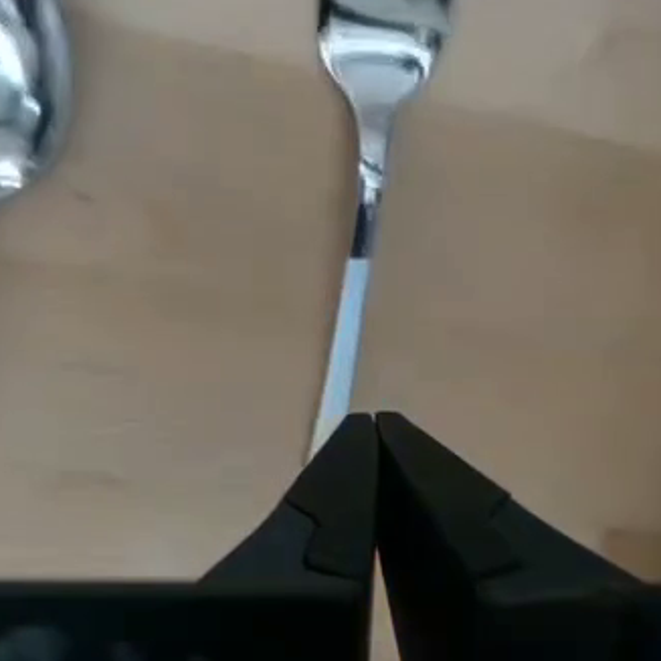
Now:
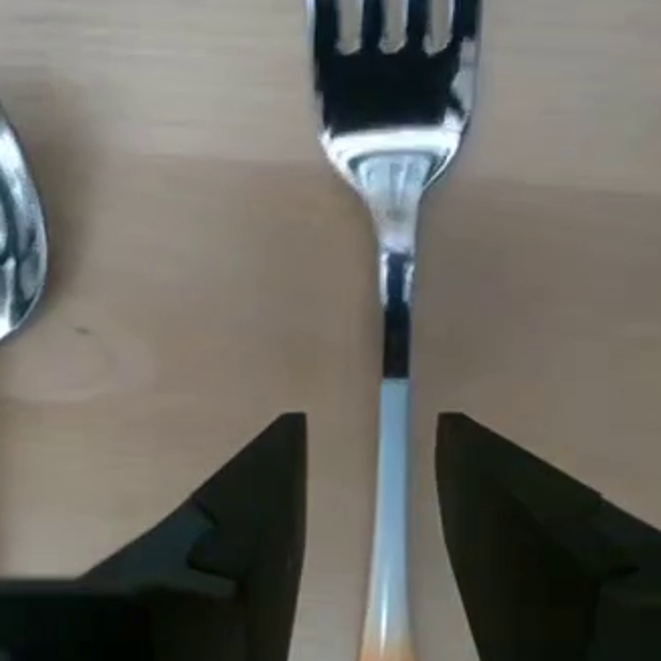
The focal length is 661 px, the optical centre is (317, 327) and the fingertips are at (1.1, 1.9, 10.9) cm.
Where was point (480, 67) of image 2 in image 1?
[454, 6]
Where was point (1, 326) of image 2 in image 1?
[8, 185]
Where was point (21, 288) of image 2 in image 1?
[39, 149]
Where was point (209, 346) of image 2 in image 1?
[197, 221]
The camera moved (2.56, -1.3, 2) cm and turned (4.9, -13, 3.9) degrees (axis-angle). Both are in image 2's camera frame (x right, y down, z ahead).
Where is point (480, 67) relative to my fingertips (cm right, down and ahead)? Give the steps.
Same point in image 1: (454, 6)
Lens distortion: small
With the camera's turn undone = (454, 6) rotated by (-4.9, 13, -3.9) degrees = (590, 39)
Shift in x = 590 - 480 = 110 px
Pixels from centre = 590 - 317 = 273 px
Depth = (focal length · move right - pixels from centre · move ahead) / shift = (661 · 2.56 - 273 · 2) / 110 = (1692.16 - 546) / 110 = 1146.16 / 110 = 10.4 cm
Right of the camera = (x - centre x) · depth / focal length = (480 - 317) · 10.4 / 661 = 2.6 cm
Down from the camera = (y - centre y) · depth / focal length = (67 - 327) · 10.4 / 661 = -4.1 cm
From the fingertips = (right, down, depth) - fingertips = (2.6, -4.1, 10.4) - (1.1, 1.9, 10.9) = (1.5, -6.0, -0.5) cm
Between the fingers? no
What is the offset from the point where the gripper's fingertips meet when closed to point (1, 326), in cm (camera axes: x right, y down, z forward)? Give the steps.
Same point in image 1: (8, 185)
Lens distortion: small
With the camera's turn undone = (8, 185) rotated by (-4.9, 13, -3.9) degrees = (172, 266)
Shift in x = 172 - 1 = 171 px
Pixels from centre = 172 - 317 = -145 px
Depth = (focal length · move right - pixels from centre · move ahead) / shift = (661 · 2.56 - (-145) · 2) / 171 = (1692.16 - (-290)) / 171 = 1982.16 / 171 = 11.6 cm
Right of the camera = (x - centre x) · depth / focal length = (1 - 317) · 11.6 / 661 = -5.5 cm
Down from the camera = (y - centre y) · depth / focal length = (326 - 327) · 11.6 / 661 = 0.0 cm
From the fingertips = (right, down, depth) - fingertips = (-5.5, 0.0, 11.6) - (1.1, 1.9, 10.9) = (-6.6, -1.9, 0.7) cm
Between the fingers? no
